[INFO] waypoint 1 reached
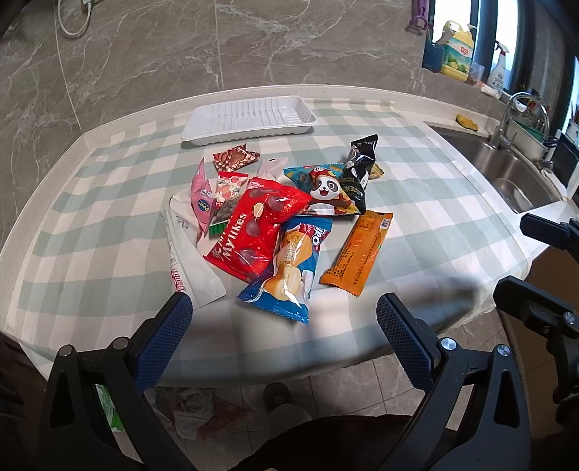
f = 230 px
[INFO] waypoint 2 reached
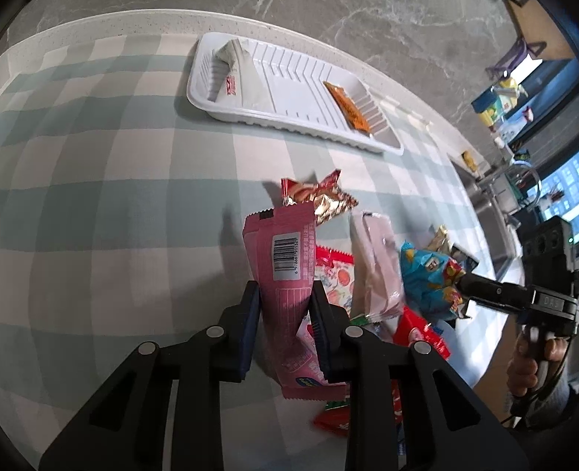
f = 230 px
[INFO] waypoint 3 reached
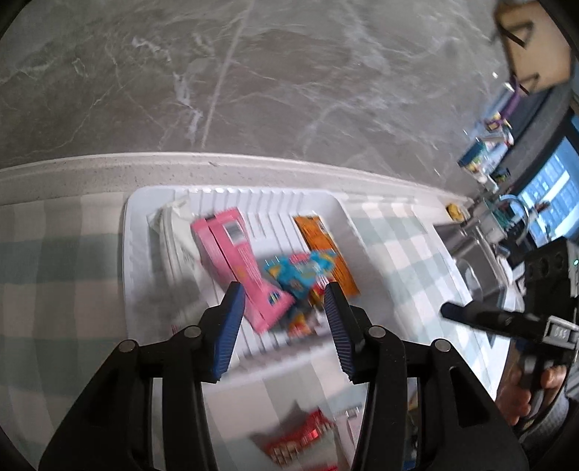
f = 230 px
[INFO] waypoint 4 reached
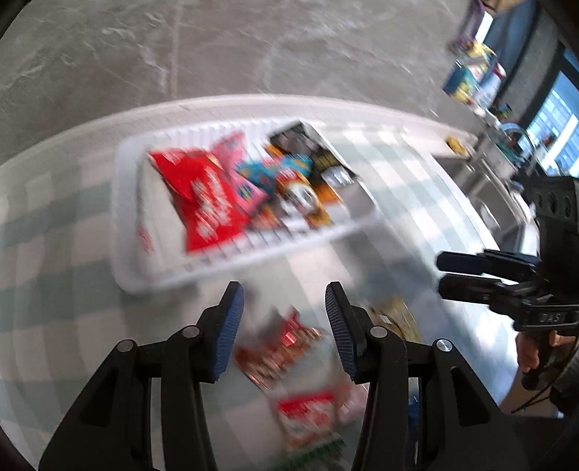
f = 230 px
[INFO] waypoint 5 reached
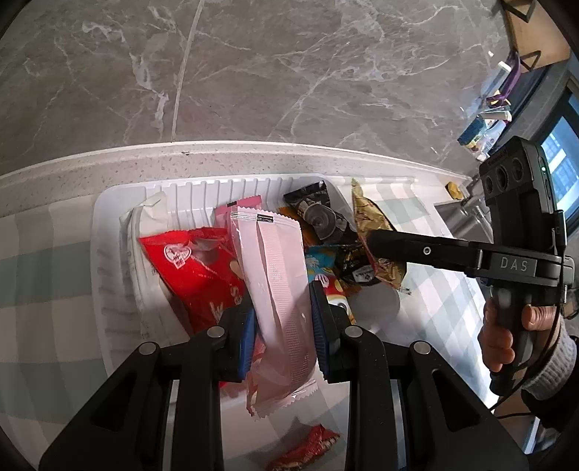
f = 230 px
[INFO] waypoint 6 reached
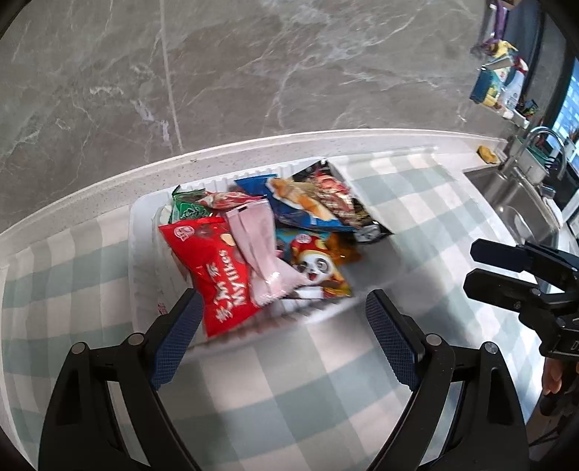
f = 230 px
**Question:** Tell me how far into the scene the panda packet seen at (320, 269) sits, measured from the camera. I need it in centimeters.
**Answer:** Around 22.8 cm

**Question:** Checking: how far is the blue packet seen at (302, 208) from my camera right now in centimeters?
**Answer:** Around 24.8 cm

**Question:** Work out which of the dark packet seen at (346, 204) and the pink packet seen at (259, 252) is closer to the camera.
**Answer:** The pink packet

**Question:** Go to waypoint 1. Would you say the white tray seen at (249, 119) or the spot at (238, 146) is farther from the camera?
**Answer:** The white tray seen at (249, 119)

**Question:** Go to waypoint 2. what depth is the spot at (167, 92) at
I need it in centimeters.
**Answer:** Around 20.8 cm

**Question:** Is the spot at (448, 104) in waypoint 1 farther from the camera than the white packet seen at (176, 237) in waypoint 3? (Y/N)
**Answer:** Y

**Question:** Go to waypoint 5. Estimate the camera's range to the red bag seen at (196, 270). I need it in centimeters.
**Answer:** Around 15.6 cm

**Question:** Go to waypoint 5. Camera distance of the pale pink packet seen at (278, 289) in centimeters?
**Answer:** Around 10.5 cm

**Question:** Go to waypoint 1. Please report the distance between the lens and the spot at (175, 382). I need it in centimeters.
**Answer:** Around 18.3 cm

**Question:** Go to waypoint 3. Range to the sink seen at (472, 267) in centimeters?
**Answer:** Around 115.3 cm

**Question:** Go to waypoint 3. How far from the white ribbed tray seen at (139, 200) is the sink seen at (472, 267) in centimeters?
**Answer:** Around 168.7 cm

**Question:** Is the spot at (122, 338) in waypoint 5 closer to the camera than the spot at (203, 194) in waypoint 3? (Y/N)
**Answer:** Y

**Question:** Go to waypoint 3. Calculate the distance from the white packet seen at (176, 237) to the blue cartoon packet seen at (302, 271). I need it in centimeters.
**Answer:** Around 13.6 cm

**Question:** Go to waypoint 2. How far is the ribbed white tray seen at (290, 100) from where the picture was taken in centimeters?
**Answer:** Around 30.5 cm

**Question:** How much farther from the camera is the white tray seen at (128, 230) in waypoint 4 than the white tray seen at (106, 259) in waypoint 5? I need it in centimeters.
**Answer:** 4.1 cm

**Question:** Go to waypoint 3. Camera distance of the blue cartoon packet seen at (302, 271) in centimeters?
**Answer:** Around 24.7 cm

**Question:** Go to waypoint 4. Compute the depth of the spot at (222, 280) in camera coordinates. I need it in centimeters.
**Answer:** Around 21.9 cm

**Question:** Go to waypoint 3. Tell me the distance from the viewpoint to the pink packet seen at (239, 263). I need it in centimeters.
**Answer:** Around 23.8 cm

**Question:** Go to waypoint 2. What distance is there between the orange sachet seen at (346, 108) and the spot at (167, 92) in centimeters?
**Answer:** Around 28.4 cm

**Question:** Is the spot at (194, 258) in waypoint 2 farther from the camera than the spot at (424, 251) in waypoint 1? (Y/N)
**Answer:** N

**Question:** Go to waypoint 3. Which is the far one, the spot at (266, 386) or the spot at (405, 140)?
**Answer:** The spot at (405, 140)

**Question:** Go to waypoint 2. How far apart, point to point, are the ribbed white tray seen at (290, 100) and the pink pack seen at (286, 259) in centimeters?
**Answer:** Around 29.1 cm

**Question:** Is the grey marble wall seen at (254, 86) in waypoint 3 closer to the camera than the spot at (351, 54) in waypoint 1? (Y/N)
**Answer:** Y

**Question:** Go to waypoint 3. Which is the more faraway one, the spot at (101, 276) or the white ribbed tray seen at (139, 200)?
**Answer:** The white ribbed tray seen at (139, 200)

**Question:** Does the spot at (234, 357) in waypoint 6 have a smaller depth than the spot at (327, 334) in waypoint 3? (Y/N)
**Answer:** Y

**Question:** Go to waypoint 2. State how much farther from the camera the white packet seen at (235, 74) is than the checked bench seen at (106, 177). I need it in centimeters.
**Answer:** Around 6.6 cm

